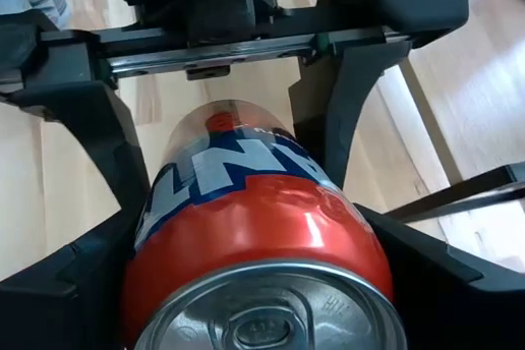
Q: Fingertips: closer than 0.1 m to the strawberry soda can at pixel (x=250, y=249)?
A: yes
